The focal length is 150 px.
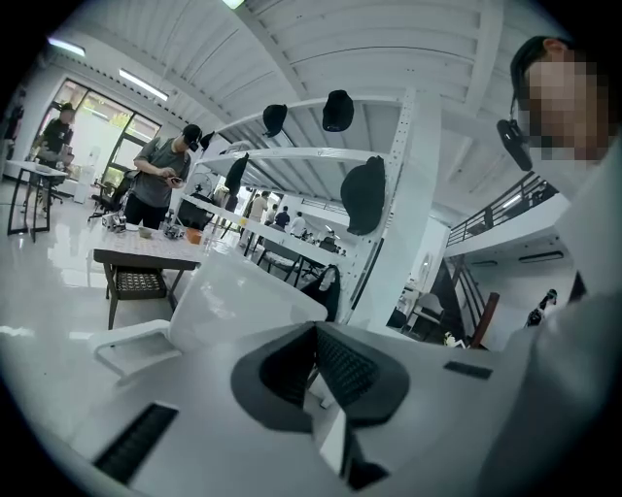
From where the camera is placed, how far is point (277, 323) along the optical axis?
0.36 m

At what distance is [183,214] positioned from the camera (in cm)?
150.3

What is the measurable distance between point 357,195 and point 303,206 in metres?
5.53

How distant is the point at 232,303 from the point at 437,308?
2.81 m

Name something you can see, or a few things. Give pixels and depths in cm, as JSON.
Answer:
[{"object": "white chair", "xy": [243, 290], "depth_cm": 40.0}]

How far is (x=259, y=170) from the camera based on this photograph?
1047 millimetres

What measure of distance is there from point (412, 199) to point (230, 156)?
4.207 ft

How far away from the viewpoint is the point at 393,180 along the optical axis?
0.43m

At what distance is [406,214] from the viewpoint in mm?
784

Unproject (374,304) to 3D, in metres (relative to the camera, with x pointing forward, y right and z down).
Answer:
(0.791, 0.381, 0.327)

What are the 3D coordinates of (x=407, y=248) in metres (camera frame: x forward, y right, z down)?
(0.758, 0.568, -0.001)

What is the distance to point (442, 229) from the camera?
2239 mm

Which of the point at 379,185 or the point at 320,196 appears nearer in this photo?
the point at 379,185

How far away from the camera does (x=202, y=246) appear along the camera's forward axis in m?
1.01

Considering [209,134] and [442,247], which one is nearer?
[209,134]

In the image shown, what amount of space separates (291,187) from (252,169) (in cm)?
36.6

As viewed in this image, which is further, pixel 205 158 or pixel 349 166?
pixel 205 158

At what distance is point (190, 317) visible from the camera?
14.03 inches
